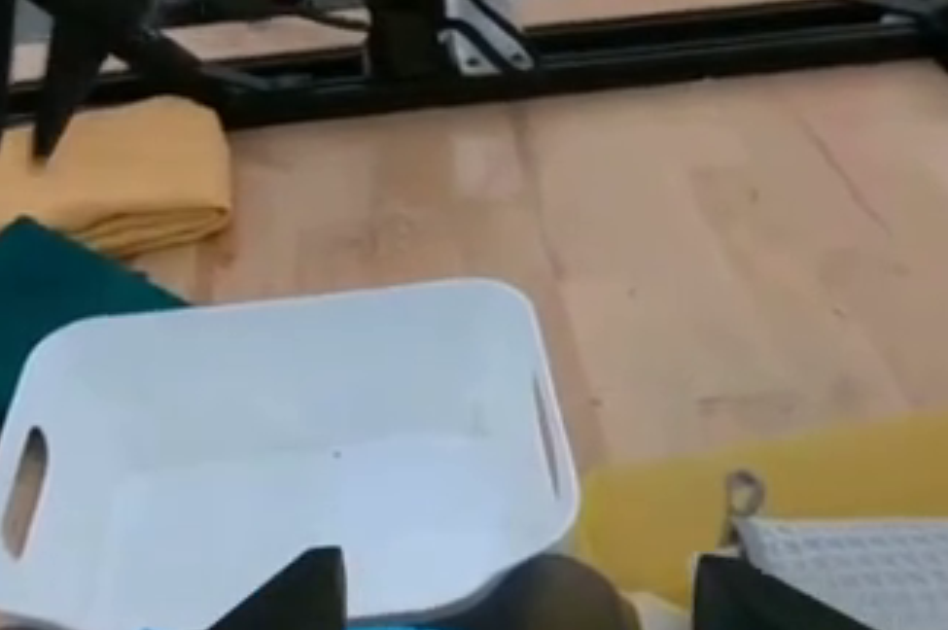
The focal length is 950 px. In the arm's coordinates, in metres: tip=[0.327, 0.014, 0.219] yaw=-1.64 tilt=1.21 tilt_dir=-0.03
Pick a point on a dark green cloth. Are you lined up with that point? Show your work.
Dark green cloth: pixel (36, 281)
Spot straight below the gripper: below the picture
Offset right in the picture ≈ -0.239 m
Offset up in the picture ≈ 0.347 m
Picture right, in the arm's axes = (cos(yaw), sin(yaw)) = (cos(-1.64), sin(-1.64)) = (-0.069, -0.998)
Picture up, in the arm's axes = (-sin(yaw), cos(yaw)) = (0.998, -0.069)
Move = offset right × picture right + offset up × picture up = -0.239 × (-0.069, -0.998) + 0.347 × (0.998, -0.069) = (0.363, 0.215) m
Target = tip + move = (0.327, 0.014) + (0.363, 0.215) = (0.690, 0.229) m
Distance to move = √(0.363² + 0.215²) = 0.422 m
Lined up (within 0.02 m)? 0.422 ≥ 0.02, so no
